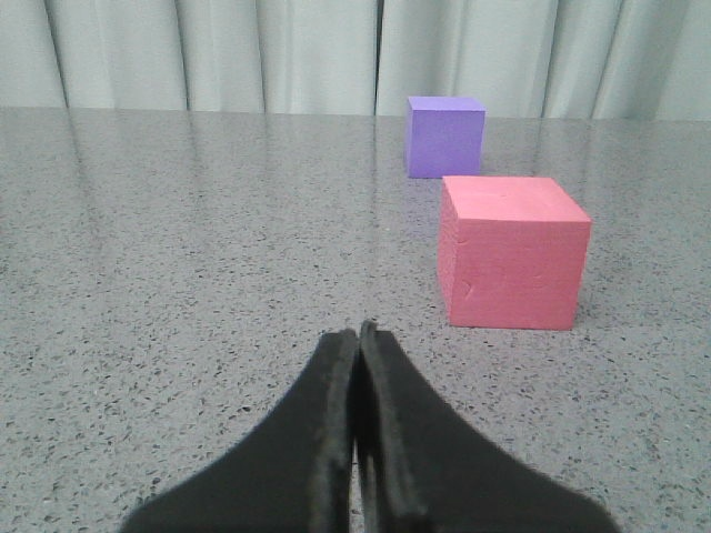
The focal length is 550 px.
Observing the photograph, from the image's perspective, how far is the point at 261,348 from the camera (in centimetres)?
25.6

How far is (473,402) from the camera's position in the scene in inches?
8.91

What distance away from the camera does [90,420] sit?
214 mm

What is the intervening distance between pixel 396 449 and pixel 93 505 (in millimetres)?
153

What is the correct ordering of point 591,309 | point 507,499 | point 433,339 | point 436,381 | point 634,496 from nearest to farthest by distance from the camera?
point 507,499, point 634,496, point 436,381, point 433,339, point 591,309

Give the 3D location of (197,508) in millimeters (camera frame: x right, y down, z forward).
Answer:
(-17, 28, 58)

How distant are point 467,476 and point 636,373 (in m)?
0.22

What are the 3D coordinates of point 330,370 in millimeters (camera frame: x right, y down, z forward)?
(-5, 23, 100)

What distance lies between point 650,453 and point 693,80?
610 mm

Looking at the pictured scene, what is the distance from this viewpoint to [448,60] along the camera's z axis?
2.192 feet

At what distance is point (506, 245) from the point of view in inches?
9.91

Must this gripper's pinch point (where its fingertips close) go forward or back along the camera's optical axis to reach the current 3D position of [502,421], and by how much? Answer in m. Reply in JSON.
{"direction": "forward", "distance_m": 0.101}

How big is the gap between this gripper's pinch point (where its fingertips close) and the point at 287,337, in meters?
0.15

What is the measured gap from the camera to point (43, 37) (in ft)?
2.07

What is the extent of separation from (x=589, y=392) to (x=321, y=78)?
0.53 metres

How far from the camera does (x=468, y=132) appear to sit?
45.0 centimetres

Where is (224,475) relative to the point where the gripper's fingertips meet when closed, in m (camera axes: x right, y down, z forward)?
(-0.016, -0.005, -0.049)

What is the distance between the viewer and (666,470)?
197mm

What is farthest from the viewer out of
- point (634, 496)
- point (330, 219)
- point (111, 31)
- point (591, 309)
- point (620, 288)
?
point (111, 31)

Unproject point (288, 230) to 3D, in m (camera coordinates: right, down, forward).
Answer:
(-0.047, -0.009, 0.374)

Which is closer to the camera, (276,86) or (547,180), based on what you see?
(547,180)

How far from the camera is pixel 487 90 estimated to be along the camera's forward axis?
669mm

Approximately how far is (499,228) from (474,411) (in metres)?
0.08

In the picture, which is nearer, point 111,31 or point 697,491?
point 697,491

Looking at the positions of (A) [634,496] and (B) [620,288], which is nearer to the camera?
(A) [634,496]

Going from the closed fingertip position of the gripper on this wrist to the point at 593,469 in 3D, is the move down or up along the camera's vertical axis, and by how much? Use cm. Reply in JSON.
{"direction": "down", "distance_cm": 4.7}

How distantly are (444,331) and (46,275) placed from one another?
0.23 meters
